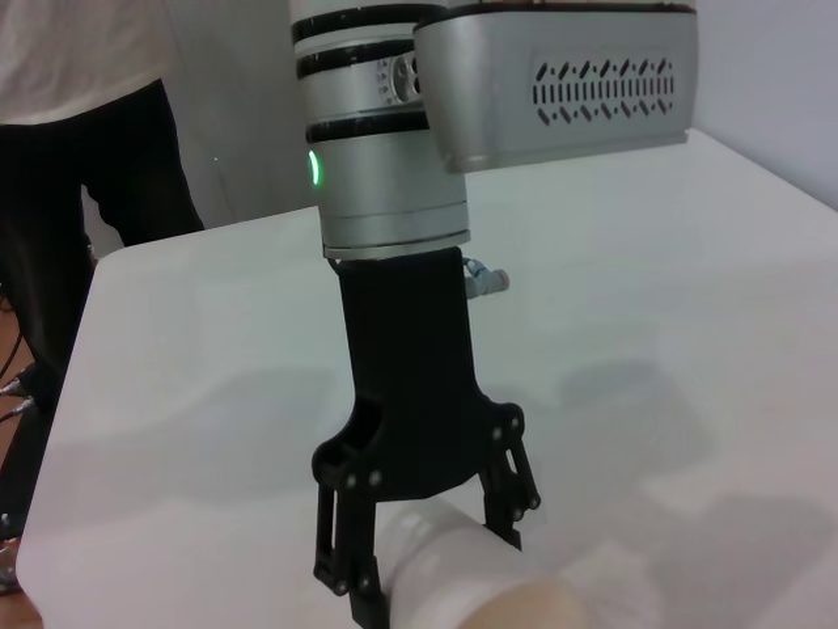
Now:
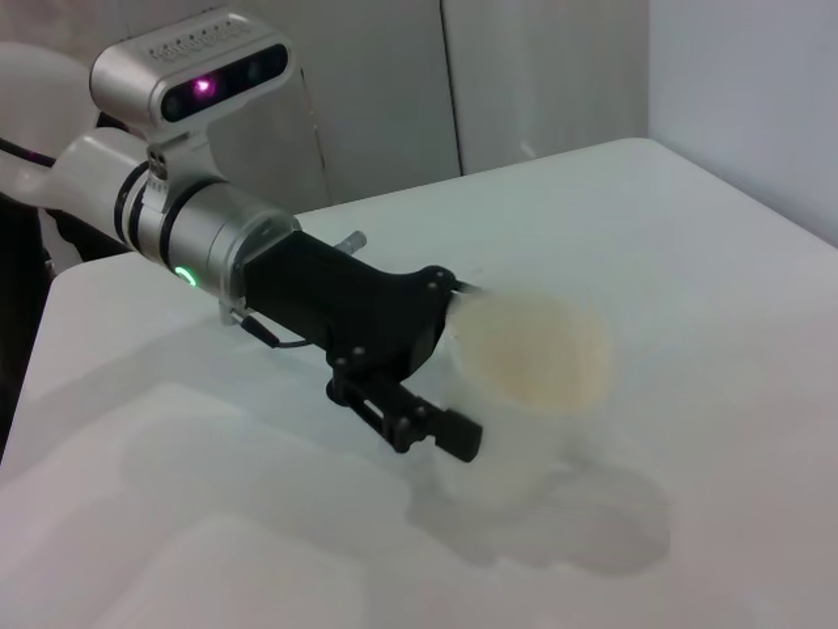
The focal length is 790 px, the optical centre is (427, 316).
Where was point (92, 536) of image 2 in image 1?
[136, 515]
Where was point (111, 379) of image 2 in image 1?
[155, 362]
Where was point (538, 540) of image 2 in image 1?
[577, 531]
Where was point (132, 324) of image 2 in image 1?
[175, 308]
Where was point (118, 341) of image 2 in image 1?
[161, 325]
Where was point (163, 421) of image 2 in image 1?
[204, 404]
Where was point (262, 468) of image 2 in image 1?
[302, 453]
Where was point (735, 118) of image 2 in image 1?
[782, 107]
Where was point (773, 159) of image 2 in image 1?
[821, 149]
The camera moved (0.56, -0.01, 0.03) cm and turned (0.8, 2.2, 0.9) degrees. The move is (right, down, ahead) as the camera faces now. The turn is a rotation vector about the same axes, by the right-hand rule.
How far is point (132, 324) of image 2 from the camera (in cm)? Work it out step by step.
Match in image 1: (175, 308)
Lens distortion: small
With the camera's turn undone = (175, 308) rotated by (-0.8, -2.2, -0.9) degrees = (141, 323)
Parallax in x = 141 - 132 = 9 px, too small to triangulate
Depth by eye ~ 63.7 cm
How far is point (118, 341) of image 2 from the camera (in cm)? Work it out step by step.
Match in image 1: (161, 325)
Lens distortion: small
With the camera's turn undone = (161, 325) rotated by (-0.8, -2.2, -0.9) degrees = (127, 341)
Parallax in x = 127 - 118 = 9 px, too small to triangulate
Depth by eye ~ 61.8 cm
